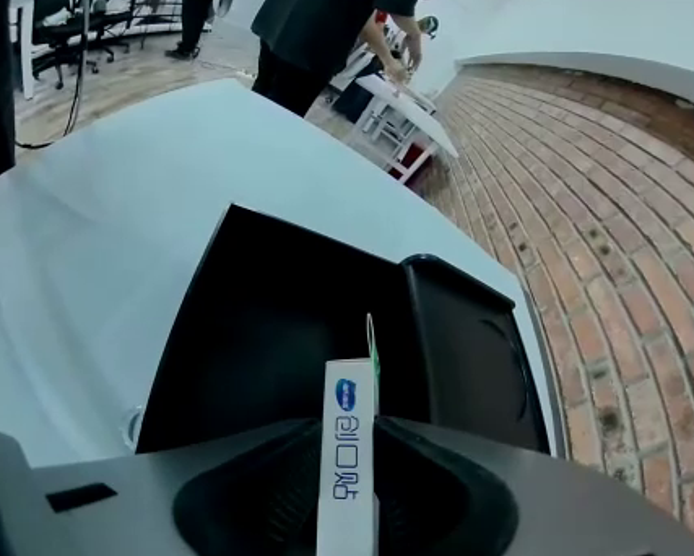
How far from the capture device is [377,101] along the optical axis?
1044mm

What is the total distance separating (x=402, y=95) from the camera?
4.008 feet

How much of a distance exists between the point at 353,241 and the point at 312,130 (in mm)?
235

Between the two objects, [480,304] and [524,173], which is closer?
[480,304]

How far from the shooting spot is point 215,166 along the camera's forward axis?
0.702 feet

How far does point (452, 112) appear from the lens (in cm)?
186.7

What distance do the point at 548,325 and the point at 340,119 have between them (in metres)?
2.774

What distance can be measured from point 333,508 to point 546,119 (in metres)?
1.275

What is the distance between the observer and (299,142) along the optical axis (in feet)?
1.066

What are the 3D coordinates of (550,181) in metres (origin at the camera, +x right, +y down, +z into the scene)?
(0.630, -0.315, 0.613)

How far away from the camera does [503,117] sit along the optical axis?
3.451 feet

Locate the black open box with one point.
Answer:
(273, 332)

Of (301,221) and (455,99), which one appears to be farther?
(455,99)

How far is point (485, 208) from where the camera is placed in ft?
2.811

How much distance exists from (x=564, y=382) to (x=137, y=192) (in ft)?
2.182

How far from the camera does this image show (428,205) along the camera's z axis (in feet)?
1.468

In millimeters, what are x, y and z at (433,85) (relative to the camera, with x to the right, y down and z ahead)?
(1147, -2647, 2802)

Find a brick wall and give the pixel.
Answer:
(681, 308)

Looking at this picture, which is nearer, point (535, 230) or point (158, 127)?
point (158, 127)
